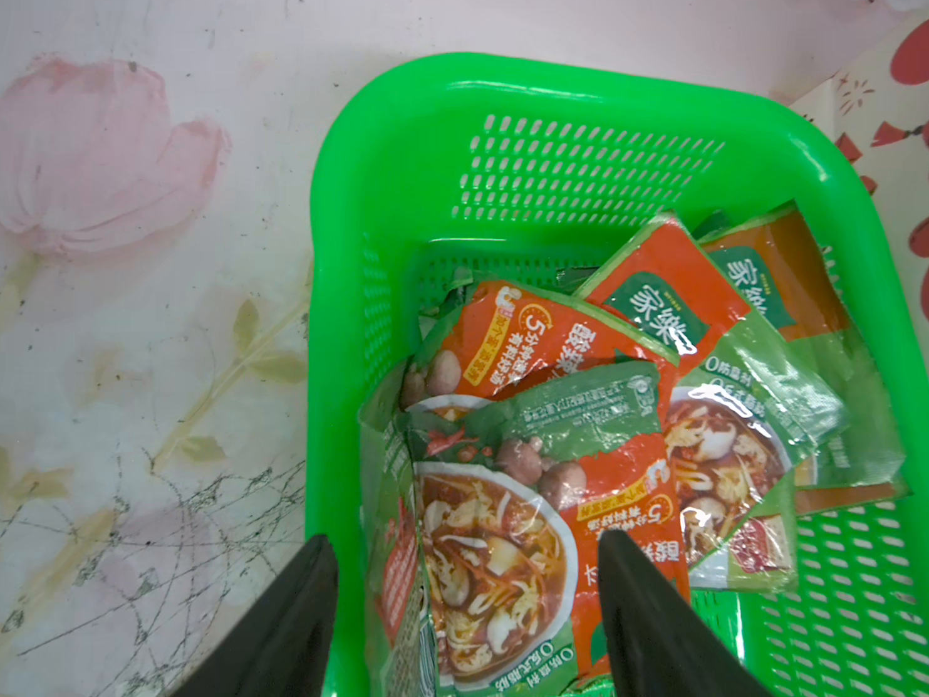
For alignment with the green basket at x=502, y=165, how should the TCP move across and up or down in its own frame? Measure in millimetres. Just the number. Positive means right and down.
(18, -56)
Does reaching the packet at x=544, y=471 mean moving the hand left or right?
right
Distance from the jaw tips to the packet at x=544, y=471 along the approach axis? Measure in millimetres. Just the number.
62
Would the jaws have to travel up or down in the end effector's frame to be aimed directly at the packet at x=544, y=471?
down
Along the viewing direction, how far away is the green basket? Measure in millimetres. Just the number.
211
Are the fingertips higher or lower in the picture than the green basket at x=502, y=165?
lower
